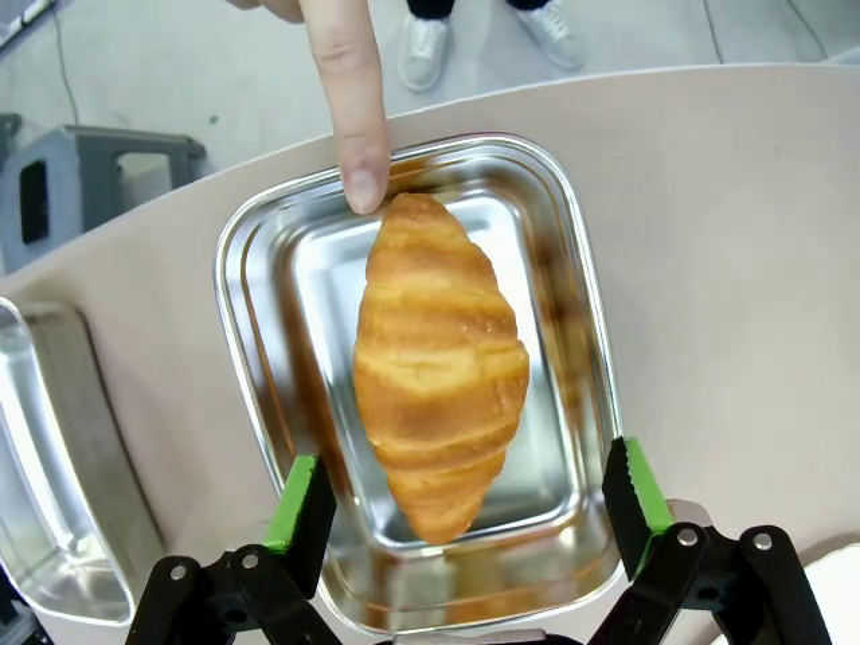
Q1. Width across the bread at [440, 364], please.
A) 0.17 m B) 0.28 m C) 0.11 m D) 0.07 m
A1. D

